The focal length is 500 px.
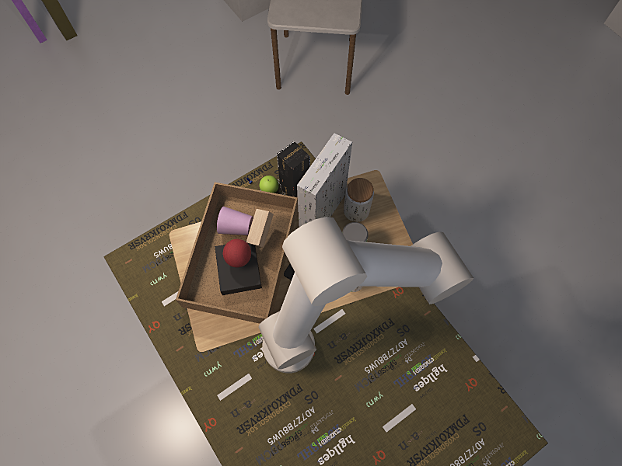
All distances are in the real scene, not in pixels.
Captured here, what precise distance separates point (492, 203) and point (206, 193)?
4.668 feet

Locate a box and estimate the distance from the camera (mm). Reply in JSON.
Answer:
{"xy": [239, 275], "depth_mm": 1443}

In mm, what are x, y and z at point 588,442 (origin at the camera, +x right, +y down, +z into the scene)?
(1130, 854, 2040)

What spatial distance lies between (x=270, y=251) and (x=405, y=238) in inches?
16.24

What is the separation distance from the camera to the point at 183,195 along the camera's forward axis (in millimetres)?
2497

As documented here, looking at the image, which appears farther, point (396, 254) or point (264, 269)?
point (264, 269)

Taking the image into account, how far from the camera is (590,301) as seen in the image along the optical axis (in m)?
2.28

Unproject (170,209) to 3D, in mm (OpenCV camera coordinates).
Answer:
(-691, -117, 2466)

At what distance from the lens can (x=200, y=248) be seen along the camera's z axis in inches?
58.79

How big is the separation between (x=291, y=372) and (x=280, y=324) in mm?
272

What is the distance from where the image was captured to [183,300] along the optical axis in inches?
54.25

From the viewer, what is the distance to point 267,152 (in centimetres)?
259.7

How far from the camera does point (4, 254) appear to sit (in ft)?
7.78

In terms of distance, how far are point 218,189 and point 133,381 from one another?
3.517ft

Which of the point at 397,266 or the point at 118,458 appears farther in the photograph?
the point at 118,458

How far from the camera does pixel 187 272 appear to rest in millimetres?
1420

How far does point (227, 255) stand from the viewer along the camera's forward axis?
4.570 feet

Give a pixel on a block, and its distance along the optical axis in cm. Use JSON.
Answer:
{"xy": [260, 227], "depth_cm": 144.8}
